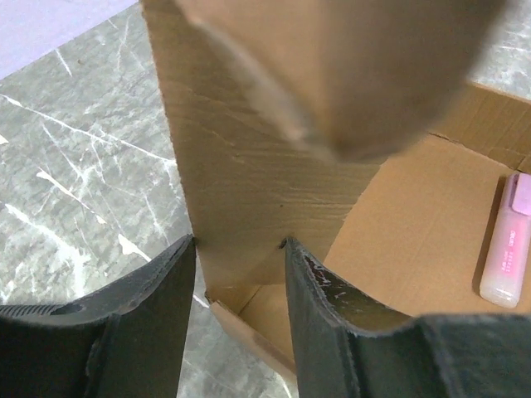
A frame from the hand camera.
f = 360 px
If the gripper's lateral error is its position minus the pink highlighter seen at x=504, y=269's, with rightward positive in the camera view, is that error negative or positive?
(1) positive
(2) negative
(2)
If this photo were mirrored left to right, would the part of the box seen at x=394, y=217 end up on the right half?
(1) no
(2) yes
(1)
